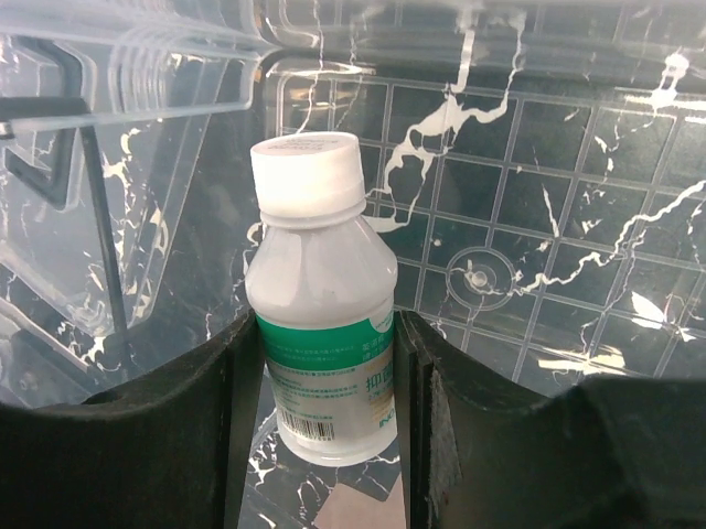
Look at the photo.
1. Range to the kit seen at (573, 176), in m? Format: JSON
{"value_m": 0.140}
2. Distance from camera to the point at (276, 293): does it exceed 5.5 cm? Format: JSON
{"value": true}
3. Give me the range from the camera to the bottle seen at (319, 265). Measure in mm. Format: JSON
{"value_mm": 111}
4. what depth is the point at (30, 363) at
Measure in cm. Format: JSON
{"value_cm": 33.5}
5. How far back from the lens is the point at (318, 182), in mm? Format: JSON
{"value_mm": 105}
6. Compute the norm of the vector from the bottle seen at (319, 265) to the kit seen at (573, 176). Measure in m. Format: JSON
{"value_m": 0.089}
